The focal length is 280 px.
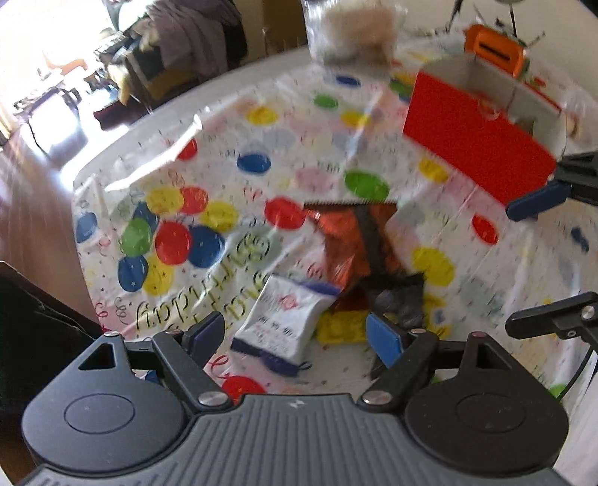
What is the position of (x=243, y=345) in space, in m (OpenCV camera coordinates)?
(-0.045, 0.081, 0.225)

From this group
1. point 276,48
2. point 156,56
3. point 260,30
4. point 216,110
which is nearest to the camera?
point 216,110

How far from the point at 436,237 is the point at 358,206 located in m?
0.11

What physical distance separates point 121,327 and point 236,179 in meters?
0.21

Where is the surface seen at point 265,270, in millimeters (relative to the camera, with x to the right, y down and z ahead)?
(-29, 20, 261)

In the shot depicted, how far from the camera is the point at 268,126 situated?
374 mm

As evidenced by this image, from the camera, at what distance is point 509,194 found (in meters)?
0.28

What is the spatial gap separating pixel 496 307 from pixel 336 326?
0.573 feet

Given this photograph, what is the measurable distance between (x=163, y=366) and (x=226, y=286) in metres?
0.18

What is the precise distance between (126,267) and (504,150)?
0.45m

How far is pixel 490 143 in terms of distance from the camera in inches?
10.28

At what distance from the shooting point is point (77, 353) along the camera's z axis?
36.8 cm

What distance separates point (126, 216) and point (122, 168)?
0.11m

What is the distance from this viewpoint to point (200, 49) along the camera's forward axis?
4.419 feet

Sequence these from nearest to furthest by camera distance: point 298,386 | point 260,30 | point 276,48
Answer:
point 298,386, point 276,48, point 260,30

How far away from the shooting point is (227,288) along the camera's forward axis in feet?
0.83

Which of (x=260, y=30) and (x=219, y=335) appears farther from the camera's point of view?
(x=260, y=30)

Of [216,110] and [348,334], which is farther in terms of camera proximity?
[216,110]

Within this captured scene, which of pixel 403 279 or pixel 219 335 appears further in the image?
pixel 403 279

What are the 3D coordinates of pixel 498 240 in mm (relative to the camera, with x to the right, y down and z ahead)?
(240, -10, 271)

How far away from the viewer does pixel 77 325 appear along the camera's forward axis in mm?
411

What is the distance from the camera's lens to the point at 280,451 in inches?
1.65

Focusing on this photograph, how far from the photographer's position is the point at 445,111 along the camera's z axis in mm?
286
